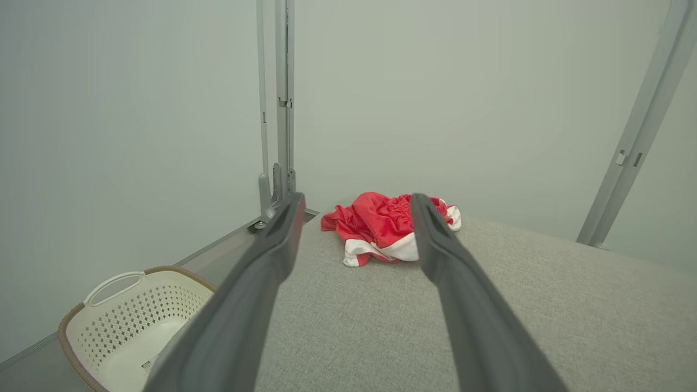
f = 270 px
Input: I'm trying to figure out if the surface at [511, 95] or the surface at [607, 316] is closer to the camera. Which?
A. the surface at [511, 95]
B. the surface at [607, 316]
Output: B.
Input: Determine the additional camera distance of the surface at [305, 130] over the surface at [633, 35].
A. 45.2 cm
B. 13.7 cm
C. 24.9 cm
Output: A.
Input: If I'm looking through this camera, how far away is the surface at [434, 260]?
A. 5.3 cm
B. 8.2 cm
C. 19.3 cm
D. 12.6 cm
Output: B.
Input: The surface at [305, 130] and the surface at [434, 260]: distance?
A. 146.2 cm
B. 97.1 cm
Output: B.
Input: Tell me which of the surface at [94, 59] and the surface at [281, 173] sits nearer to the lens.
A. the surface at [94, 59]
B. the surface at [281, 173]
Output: A.
